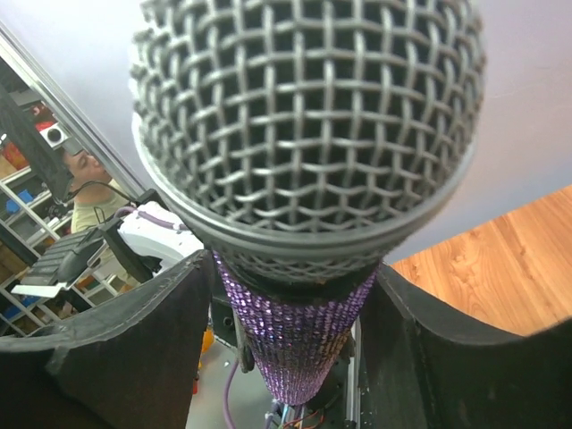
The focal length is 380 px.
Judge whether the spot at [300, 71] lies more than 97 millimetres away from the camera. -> No.
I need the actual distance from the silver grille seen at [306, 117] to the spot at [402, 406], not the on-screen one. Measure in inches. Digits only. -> 2.3
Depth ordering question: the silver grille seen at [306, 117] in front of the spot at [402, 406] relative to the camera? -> Yes.
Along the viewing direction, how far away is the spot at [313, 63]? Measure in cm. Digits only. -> 4.9
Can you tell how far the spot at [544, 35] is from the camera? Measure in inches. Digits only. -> 22.0
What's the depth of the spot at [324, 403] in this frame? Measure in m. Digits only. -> 0.556
